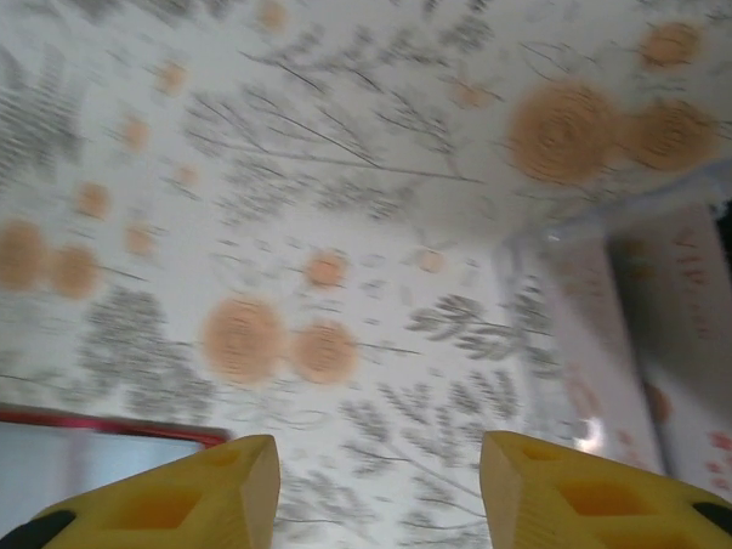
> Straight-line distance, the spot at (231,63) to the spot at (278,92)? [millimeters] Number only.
32
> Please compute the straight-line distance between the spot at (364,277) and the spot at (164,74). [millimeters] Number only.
155
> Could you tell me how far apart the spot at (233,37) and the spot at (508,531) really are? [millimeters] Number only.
251
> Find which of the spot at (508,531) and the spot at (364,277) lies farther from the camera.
spot at (364,277)
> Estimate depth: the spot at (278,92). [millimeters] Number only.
234
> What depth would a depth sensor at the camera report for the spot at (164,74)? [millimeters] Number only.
251
